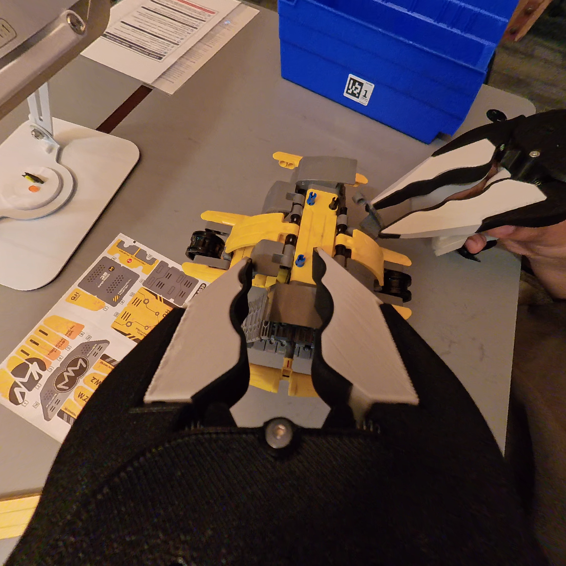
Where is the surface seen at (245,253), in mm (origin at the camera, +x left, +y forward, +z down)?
(27, 173, -22)

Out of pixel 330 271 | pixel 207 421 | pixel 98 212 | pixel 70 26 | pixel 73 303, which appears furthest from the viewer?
pixel 98 212

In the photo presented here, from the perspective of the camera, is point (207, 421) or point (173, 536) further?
point (207, 421)

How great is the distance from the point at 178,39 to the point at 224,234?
17.84 inches

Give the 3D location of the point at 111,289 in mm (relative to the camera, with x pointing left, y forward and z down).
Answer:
(188, 261, 8)

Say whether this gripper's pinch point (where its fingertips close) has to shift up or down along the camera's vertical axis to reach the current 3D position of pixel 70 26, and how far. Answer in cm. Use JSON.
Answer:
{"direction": "up", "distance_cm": 18.4}

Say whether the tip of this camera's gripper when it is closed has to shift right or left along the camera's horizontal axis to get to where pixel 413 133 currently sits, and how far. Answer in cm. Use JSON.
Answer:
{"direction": "right", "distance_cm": 19.9}

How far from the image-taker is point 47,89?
0.755ft

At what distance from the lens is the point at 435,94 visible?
30.8 centimetres

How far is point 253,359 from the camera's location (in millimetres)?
248

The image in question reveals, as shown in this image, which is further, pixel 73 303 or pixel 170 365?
pixel 73 303

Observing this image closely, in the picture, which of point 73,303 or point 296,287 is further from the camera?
point 73,303

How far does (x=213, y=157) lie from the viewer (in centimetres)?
33.2

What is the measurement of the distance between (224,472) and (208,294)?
0.220 feet

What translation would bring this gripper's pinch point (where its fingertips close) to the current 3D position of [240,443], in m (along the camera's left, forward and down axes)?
(0.009, -0.102, 0.048)

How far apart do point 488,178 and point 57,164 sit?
0.475 m

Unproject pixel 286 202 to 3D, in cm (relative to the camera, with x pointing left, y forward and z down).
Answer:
(-0.3, 16.9, -5.7)

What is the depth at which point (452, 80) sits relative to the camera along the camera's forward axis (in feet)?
0.941

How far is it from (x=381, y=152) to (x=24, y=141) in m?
0.488

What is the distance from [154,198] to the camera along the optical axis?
0.995 ft

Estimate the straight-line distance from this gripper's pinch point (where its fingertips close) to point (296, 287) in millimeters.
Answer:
22

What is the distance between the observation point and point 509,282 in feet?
0.975

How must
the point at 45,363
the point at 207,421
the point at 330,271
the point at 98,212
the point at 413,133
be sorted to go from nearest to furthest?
the point at 207,421, the point at 330,271, the point at 45,363, the point at 98,212, the point at 413,133

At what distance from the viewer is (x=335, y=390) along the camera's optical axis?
0.070 meters

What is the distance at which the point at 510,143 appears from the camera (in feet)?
0.592

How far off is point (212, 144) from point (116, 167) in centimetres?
12.9

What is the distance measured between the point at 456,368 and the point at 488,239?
140mm
